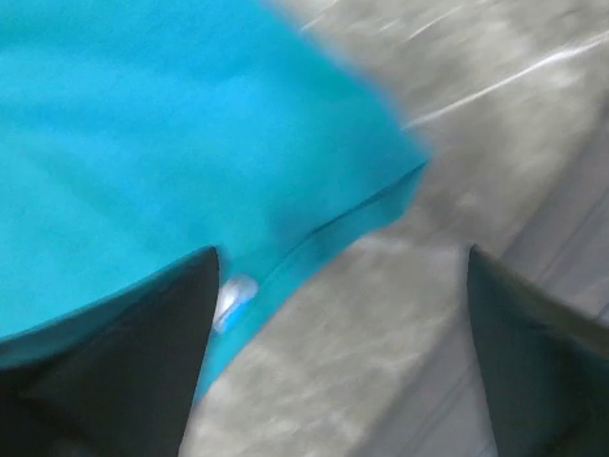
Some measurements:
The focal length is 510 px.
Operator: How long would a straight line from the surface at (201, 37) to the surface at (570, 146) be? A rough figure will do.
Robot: It's about 15cm.
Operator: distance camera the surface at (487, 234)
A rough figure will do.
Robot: 22cm or so.
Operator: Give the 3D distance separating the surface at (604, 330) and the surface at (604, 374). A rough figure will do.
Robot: Looks like 3cm.
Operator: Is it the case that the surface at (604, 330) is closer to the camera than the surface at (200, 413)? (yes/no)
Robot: Yes
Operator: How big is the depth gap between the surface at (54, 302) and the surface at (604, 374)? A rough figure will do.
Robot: 15cm, approximately.
